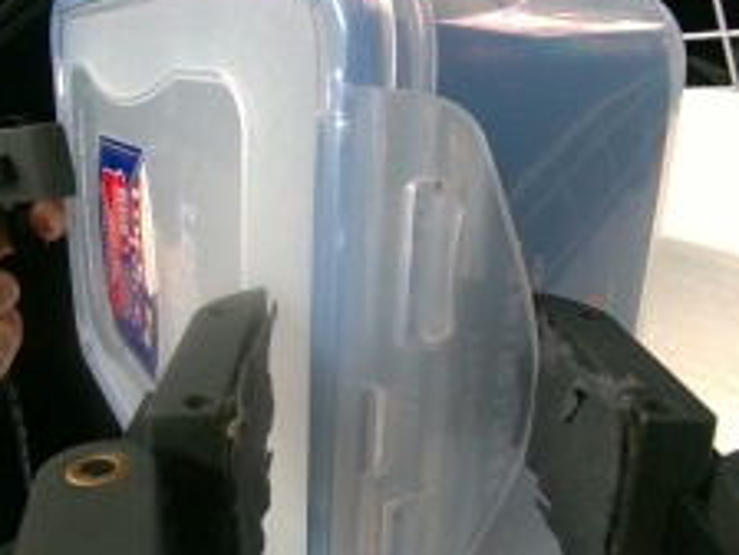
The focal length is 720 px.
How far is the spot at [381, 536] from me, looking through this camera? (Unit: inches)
3.7
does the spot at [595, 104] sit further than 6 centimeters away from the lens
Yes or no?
yes
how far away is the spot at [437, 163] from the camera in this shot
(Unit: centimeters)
9.0
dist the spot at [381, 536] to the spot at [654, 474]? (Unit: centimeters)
3.8
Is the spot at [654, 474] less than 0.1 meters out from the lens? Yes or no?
yes
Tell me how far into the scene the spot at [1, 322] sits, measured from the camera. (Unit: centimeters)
29.3
